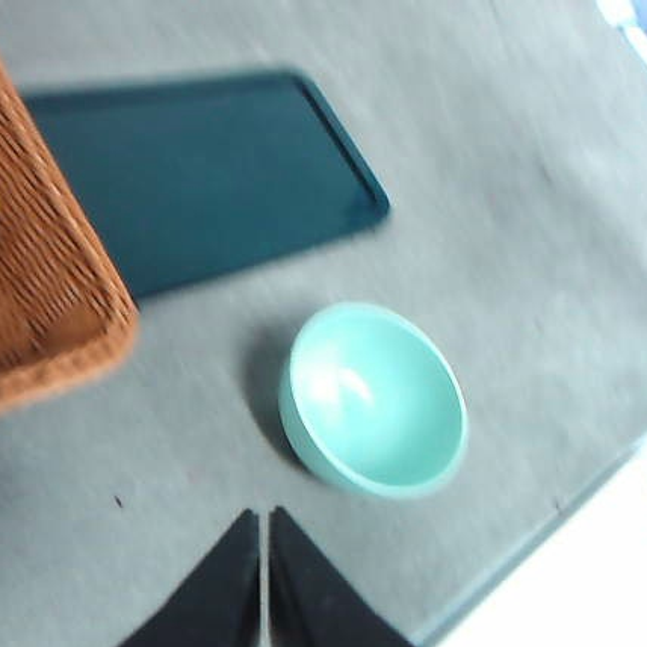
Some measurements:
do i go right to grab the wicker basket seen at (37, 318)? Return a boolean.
False
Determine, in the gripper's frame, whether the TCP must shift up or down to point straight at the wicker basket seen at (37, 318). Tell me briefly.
Go down.
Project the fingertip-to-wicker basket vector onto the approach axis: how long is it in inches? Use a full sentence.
For the fingertips to be even with the wicker basket, the arm must advance 10.0 in.
